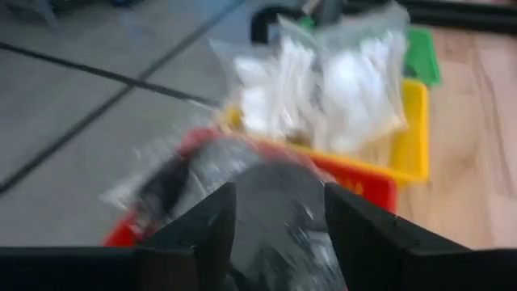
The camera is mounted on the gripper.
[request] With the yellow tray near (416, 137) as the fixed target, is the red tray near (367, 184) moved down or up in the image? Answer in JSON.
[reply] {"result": "up"}
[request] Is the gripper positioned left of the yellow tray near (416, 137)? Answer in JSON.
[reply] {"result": true}
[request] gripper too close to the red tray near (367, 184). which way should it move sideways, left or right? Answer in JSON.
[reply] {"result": "left"}
